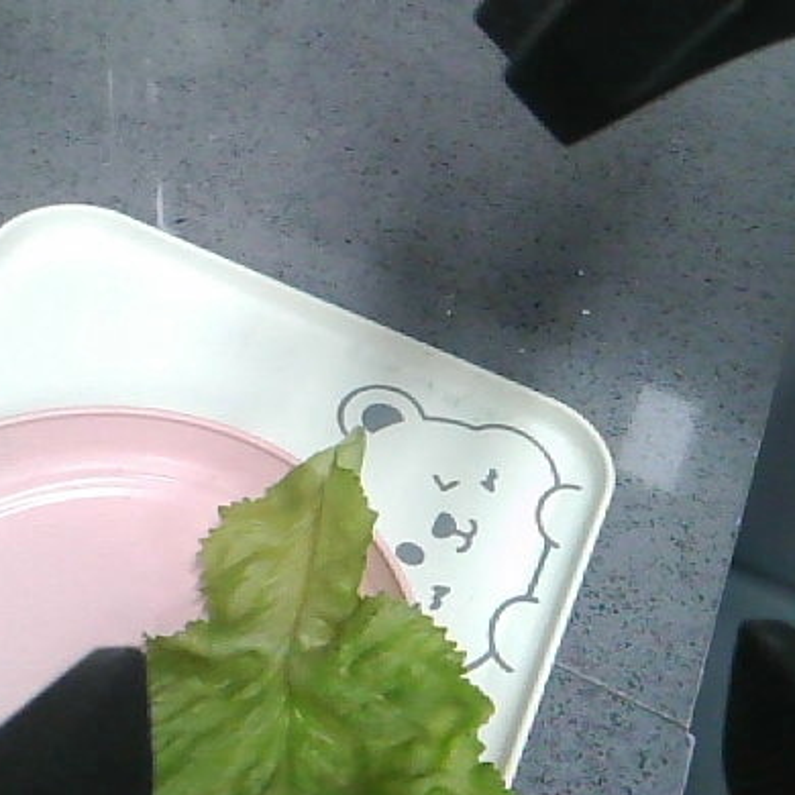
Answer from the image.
the pink plate at (x=29, y=541) left/right of gripper: left
fingertips to the pink plate at (x=29, y=541) along approach axis (mm): 199
